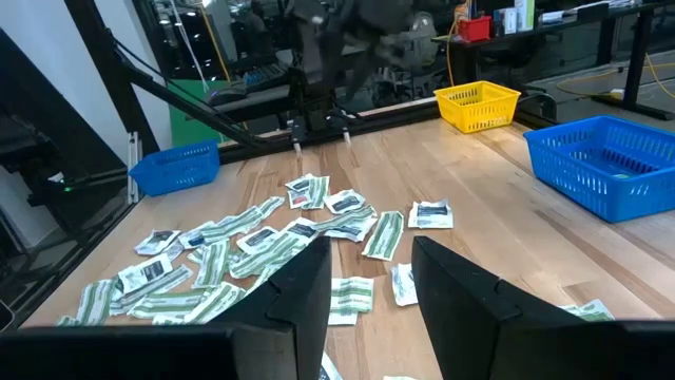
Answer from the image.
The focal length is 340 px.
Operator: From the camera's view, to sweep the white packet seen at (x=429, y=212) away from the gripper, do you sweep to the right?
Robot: yes
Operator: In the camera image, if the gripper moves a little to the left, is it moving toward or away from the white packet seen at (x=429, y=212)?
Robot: away from
